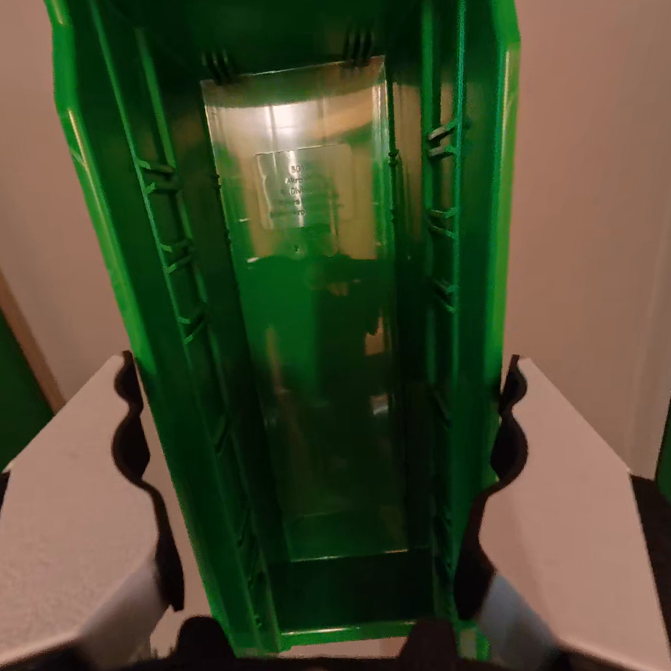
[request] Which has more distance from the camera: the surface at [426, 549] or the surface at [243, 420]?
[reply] surface at [426, 549]
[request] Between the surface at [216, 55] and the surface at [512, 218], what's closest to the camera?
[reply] surface at [216, 55]
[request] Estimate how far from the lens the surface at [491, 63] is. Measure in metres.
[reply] 0.114
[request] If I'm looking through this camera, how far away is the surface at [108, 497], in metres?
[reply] 0.075
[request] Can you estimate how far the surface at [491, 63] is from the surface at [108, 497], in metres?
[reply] 0.125
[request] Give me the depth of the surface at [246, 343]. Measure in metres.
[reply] 0.214
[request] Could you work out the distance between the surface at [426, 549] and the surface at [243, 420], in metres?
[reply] 0.124
